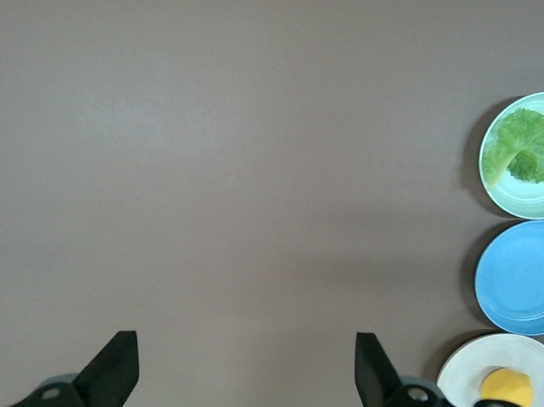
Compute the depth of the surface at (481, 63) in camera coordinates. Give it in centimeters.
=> The surface at (481, 63) sits about 58.9 cm away.
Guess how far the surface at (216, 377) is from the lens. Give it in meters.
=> I'd say 0.647 m.
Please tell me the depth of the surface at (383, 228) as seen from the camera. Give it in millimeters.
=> Somewhere near 617 mm.
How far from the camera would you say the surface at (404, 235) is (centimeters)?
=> Somewhere near 61.8 cm.
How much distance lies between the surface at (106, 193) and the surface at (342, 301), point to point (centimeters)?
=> Around 43.9 cm, point to point.
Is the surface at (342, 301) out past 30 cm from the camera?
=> yep
